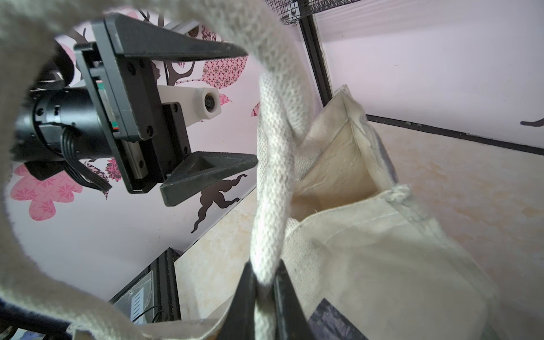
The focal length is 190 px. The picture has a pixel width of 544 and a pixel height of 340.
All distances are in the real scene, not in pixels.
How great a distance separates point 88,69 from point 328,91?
0.694 meters

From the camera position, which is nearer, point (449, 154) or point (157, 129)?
point (157, 129)

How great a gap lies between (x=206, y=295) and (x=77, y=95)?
17.81 inches

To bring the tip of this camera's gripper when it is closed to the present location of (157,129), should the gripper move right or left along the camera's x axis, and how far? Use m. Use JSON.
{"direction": "left", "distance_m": 0.085}

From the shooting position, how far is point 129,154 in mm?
136

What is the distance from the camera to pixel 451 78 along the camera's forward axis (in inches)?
15.89

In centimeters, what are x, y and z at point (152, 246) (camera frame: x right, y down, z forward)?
(-34.1, 24.4, 58.5)

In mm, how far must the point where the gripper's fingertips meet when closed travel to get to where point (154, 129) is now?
118

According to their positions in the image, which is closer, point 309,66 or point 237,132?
point 237,132

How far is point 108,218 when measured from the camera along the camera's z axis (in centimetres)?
50.1

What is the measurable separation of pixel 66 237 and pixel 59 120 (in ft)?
1.730

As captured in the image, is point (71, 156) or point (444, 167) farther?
point (444, 167)

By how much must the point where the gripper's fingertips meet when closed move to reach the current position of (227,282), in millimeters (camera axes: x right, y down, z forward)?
(-83, 209, 341)

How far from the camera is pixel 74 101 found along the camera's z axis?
12.9 centimetres

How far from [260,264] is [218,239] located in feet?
1.666

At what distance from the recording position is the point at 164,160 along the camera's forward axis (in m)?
0.163

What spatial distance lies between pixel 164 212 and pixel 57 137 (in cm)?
49.2

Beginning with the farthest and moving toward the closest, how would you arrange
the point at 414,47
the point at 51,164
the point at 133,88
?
the point at 414,47, the point at 51,164, the point at 133,88

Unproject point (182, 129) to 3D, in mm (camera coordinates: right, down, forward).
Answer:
(-79, -28, 184)

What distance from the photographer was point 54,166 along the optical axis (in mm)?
147

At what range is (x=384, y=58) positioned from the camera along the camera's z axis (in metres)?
0.485

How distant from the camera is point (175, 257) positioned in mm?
599

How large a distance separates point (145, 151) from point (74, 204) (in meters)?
0.484

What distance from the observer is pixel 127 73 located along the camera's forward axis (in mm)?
118

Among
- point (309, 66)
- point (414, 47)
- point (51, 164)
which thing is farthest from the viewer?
point (309, 66)

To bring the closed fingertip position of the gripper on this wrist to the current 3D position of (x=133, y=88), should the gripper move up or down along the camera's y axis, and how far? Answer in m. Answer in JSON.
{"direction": "up", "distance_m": 0.094}

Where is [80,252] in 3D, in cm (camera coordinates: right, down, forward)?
(-47.6, 22.3, 49.6)
